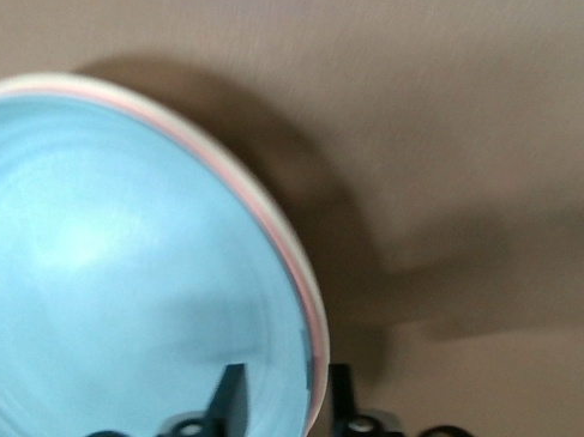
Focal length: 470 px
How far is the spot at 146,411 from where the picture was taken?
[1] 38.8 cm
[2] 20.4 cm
2
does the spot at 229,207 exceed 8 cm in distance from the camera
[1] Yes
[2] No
1
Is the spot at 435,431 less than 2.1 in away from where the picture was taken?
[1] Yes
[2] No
2
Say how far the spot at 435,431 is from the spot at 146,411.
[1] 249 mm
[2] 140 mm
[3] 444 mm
2
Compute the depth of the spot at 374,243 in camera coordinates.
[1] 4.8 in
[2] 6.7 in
2
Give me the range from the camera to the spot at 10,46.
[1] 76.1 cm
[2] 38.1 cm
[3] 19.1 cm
3
